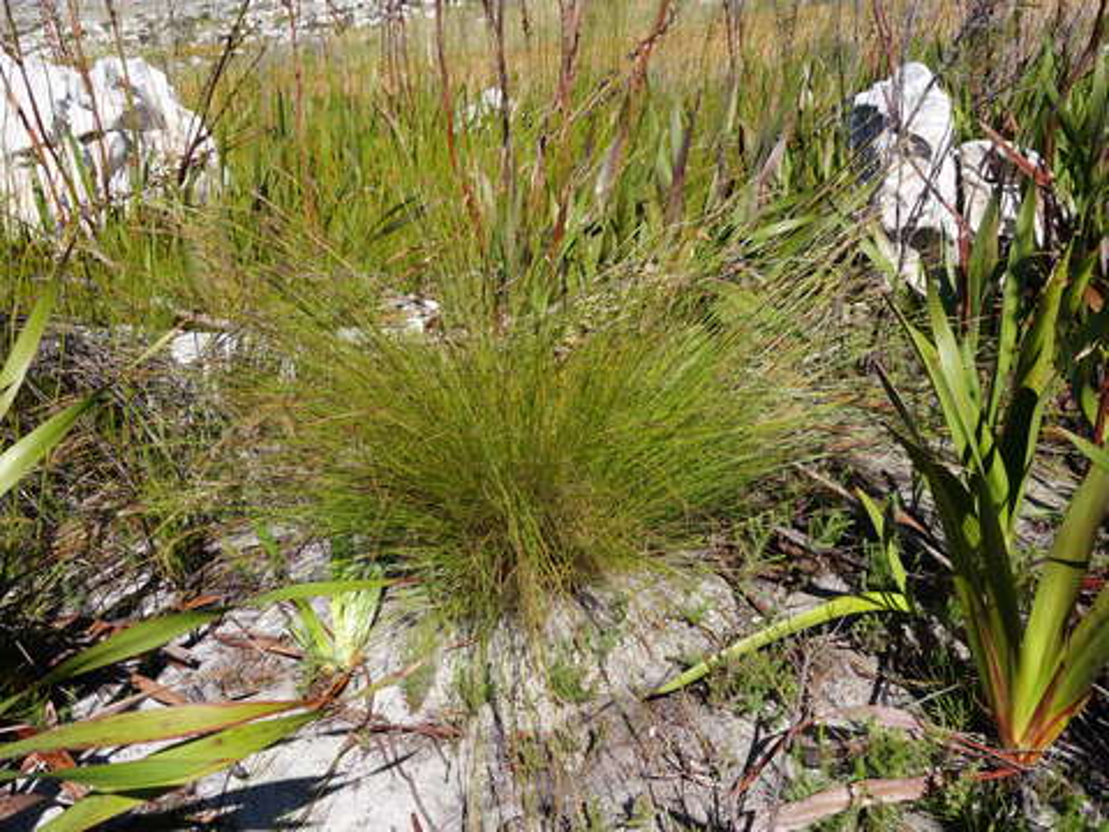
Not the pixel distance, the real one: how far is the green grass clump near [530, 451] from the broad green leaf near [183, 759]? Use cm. ~47 cm
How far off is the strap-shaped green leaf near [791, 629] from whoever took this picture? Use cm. ~128 cm
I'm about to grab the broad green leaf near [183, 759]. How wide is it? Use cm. ~3 cm
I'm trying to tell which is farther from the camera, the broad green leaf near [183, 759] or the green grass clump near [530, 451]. the green grass clump
